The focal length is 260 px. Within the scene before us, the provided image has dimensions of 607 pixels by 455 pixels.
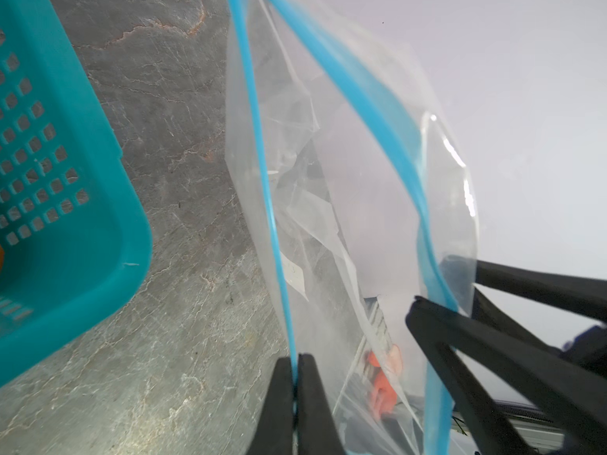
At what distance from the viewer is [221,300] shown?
289 mm

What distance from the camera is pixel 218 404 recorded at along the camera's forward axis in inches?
10.27

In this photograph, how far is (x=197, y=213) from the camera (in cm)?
28.5

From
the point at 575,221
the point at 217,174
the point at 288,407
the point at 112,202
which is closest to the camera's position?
the point at 288,407

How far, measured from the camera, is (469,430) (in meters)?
0.106

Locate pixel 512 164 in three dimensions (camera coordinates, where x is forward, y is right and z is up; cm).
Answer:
(51.0, 38.5, 11.1)

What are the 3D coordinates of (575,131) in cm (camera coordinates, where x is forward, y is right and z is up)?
(46.3, 45.2, 15.1)

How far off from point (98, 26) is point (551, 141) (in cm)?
67.0

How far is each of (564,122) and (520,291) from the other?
524 mm

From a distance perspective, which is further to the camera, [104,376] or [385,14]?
[385,14]

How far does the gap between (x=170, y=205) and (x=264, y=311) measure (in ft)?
0.558

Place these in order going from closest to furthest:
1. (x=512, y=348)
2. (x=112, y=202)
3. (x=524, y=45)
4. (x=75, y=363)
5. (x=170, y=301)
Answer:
(x=512, y=348) < (x=112, y=202) < (x=75, y=363) < (x=170, y=301) < (x=524, y=45)

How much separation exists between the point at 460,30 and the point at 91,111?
588 mm

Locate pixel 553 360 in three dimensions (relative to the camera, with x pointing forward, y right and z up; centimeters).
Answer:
(8.6, 7.6, -3.8)

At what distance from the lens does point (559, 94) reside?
45.6cm

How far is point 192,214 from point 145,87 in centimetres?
13.2

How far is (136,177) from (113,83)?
8.6 centimetres

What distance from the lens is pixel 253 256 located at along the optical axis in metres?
0.345

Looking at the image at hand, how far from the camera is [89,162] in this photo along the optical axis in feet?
0.386

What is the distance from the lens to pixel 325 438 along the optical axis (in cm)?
6.1

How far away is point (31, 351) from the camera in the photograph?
9.0 cm

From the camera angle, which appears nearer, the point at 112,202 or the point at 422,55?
the point at 112,202
